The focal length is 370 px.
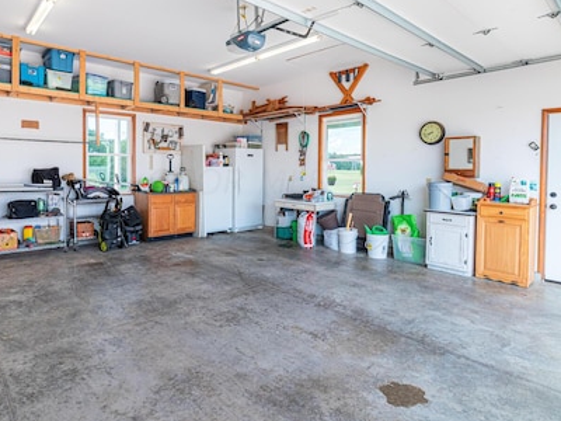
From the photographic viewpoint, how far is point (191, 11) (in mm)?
3973

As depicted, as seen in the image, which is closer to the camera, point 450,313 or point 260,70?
point 450,313

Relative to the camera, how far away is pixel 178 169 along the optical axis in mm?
7483

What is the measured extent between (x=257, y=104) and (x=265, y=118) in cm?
61

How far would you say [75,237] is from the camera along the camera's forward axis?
19.0 feet

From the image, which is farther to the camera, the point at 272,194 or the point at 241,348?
the point at 272,194

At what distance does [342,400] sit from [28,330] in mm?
2590

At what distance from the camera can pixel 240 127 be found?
854 centimetres

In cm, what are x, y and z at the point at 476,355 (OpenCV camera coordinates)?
(143, 107, 306)

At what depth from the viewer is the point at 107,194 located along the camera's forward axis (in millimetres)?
6108

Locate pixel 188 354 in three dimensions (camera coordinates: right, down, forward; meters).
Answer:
(-0.71, 1.07, 2.78)

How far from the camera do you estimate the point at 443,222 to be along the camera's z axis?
17.4ft

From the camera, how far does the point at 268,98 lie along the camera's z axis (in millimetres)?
7907

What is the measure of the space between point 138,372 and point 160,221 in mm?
4483

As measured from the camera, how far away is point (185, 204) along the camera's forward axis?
23.0 ft

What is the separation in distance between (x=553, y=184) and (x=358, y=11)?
11.3 feet

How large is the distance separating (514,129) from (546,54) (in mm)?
969

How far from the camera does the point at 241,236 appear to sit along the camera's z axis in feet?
24.2

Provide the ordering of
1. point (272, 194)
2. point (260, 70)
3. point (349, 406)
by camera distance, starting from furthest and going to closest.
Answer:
point (272, 194)
point (260, 70)
point (349, 406)

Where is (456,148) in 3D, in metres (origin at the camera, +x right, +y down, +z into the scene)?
(2.48, -0.92, 5.58)

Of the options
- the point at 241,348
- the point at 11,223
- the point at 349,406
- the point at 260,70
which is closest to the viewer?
the point at 349,406

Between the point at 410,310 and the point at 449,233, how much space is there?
1.82 meters

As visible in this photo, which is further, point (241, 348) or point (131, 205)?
point (131, 205)
